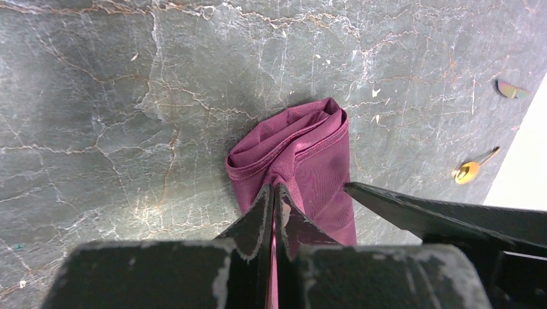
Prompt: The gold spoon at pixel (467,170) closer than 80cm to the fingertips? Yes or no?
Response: yes

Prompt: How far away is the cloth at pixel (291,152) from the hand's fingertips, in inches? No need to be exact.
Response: roughly 1in

